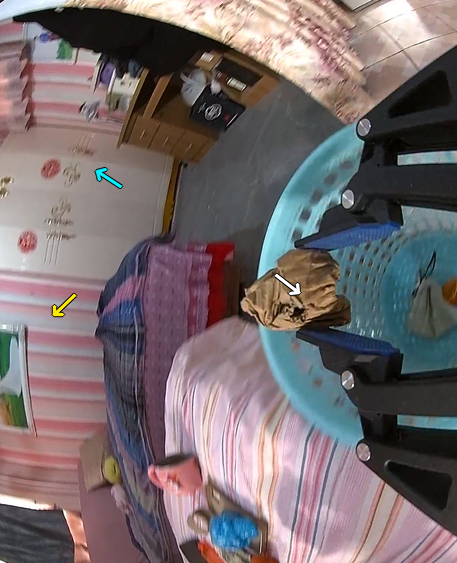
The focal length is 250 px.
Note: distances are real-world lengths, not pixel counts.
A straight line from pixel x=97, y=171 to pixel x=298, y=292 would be 8.6 ft long.
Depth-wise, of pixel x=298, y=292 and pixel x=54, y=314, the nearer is pixel x=298, y=292.
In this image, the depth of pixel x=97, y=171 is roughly 6.7 ft.
